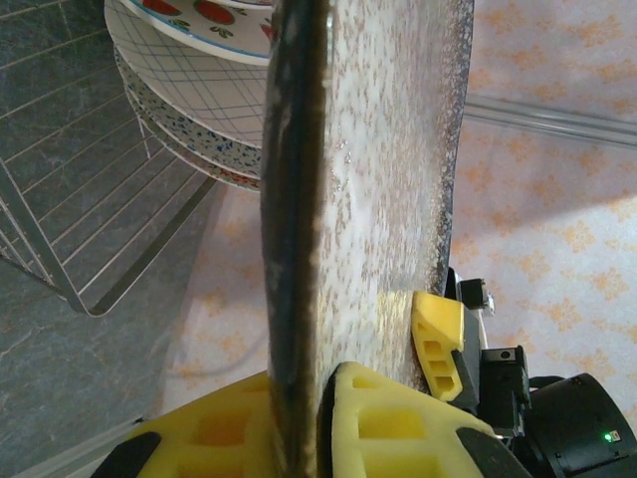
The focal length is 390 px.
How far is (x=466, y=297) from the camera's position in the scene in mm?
304

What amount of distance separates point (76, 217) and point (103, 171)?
0.194ft

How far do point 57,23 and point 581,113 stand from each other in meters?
0.780

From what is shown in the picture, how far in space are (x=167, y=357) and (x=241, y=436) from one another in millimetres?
716

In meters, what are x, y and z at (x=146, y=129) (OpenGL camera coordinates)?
(-0.210, 0.138, -0.490)

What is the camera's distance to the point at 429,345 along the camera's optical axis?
22.1 cm

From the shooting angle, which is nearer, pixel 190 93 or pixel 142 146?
pixel 190 93

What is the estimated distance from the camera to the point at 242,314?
2.481ft

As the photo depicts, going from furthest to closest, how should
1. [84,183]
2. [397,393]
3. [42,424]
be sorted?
[42,424]
[84,183]
[397,393]

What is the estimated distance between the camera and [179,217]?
420mm

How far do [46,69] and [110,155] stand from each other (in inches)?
4.52

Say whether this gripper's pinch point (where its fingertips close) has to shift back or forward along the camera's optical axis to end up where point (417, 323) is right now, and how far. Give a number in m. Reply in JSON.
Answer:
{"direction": "forward", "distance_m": 0.125}

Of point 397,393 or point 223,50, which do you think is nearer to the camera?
point 397,393

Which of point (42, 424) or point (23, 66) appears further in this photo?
point (42, 424)

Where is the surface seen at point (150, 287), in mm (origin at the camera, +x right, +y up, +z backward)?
(-246, -72, -590)

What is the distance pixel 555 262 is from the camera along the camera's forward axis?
68.9 cm

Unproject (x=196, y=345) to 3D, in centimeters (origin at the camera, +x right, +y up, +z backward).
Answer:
(-22.8, -20.4, -75.9)

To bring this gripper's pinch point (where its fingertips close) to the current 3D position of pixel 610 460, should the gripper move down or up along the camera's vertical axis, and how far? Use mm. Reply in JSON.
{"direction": "down", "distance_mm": 115}

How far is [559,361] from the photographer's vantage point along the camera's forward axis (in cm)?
66.3

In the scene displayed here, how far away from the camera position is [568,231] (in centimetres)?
69.4

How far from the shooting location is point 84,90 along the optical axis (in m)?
0.385

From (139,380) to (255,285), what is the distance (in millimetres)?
256

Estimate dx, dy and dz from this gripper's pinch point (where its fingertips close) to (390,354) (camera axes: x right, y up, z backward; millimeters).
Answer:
(31, -13, -70)

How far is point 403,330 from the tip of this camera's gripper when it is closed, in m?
0.110

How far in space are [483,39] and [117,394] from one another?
30.03 inches

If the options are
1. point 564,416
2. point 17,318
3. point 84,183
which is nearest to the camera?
point 564,416

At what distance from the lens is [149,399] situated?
677 mm
